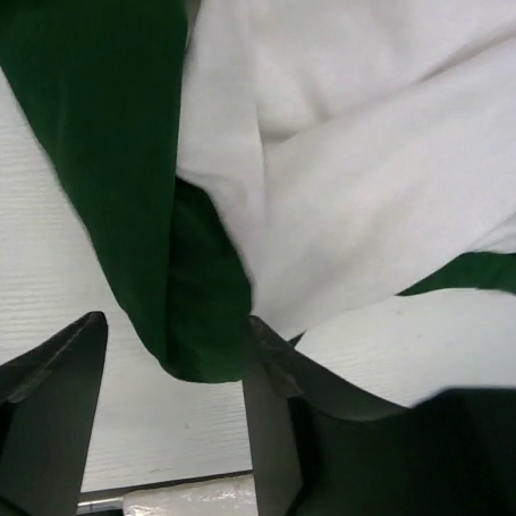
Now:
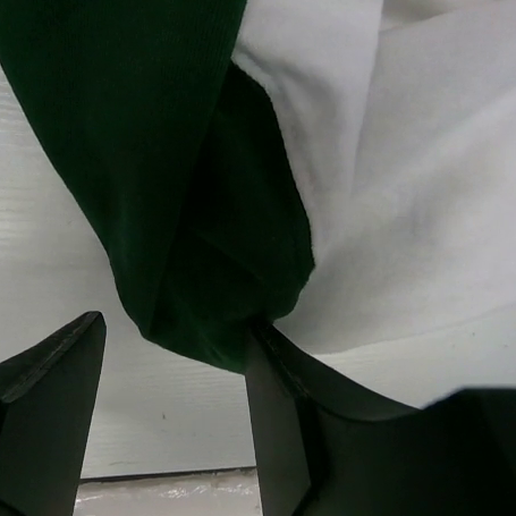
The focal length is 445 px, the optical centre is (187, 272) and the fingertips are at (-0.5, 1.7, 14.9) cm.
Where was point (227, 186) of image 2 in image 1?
[193, 248]
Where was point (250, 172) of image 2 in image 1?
[205, 238]
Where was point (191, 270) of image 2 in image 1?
[182, 305]
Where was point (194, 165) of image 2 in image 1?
[172, 238]
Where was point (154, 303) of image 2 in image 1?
[165, 340]
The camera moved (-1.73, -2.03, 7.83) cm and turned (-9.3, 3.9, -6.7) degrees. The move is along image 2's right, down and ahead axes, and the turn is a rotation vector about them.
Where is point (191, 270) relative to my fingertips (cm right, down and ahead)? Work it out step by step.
In image 1: (182, 305)
Lens distortion: small
Corrected for the turn = (182, 305) rotated by (9.3, -3.9, 6.7) degrees = (152, 230)
Parallax in y = 230 − 270 = -40 px
Pixels from centre = 230 − 272 = -42 px
Depth = (focal length × move down − pixels from centre × move ahead) ÷ parallax = (445 × (-2.03) − (-42) × 7.83) ÷ (-40) = (-903.35 − (-328.86)) ÷ (-40) = -574.49 ÷ (-40) = 14.4 cm
Right of the camera = (x − centre x) × depth ÷ focal length = (191 − 187) × 14.4 ÷ 445 = 0.1 cm
Down from the camera = (y − centre y) × depth ÷ focal length = (270 − 272) × 14.4 ÷ 445 = -0.1 cm
From the fingertips = (right, down, depth) − fingertips = (0.1, -0.1, 14.4) − (-0.5, 1.7, 14.9) = (0.6, -1.8, -0.5) cm
Between the fingers? maybe
